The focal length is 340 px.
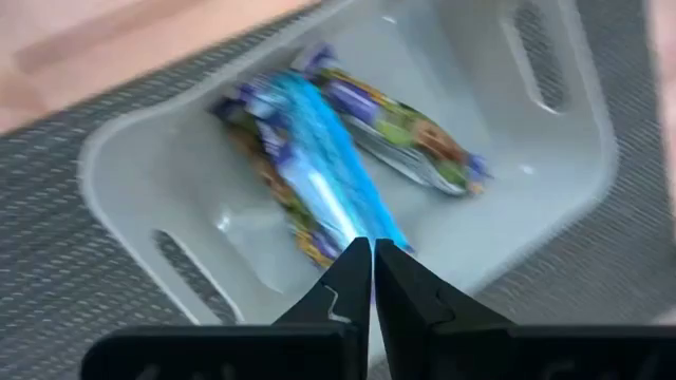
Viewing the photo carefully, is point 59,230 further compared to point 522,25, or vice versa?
point 522,25

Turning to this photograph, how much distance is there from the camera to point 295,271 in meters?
0.22

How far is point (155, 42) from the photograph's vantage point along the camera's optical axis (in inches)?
6.88

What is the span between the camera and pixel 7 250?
0.18m

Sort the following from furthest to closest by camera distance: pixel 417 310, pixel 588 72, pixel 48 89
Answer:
1. pixel 588 72
2. pixel 48 89
3. pixel 417 310

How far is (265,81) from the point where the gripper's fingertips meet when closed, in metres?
0.09

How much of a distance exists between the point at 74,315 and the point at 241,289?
0.10 metres

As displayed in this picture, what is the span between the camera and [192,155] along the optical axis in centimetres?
19.0

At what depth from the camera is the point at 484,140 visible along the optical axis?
8.82 inches

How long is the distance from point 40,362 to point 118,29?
194 millimetres

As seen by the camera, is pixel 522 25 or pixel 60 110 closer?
pixel 60 110

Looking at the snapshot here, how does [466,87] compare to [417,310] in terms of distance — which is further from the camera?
[466,87]

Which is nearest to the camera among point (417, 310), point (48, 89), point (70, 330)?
point (417, 310)

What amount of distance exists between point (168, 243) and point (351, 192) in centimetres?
11.3

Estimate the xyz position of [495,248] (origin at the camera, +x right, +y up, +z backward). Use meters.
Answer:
(0.078, -0.028, -0.171)

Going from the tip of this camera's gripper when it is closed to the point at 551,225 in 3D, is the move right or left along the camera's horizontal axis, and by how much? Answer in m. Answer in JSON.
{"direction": "right", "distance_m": 0.090}

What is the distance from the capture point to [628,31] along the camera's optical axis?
241 mm

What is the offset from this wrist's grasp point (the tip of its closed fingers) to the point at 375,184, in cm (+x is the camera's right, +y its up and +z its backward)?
(1.2, 2.5, -10.8)

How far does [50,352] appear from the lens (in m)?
0.20

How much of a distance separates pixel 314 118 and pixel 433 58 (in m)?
0.10

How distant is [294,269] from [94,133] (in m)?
0.13

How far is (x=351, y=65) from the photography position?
0.651 ft

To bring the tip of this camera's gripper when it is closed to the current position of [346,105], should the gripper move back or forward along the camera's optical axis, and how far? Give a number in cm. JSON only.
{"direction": "forward", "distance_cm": 7.0}

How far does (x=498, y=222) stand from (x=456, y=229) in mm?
23

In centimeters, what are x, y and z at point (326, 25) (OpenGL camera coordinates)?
(-0.8, 9.4, -19.1)

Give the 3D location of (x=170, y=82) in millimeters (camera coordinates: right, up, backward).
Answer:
(-90, 59, -180)

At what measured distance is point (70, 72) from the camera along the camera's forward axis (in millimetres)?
169
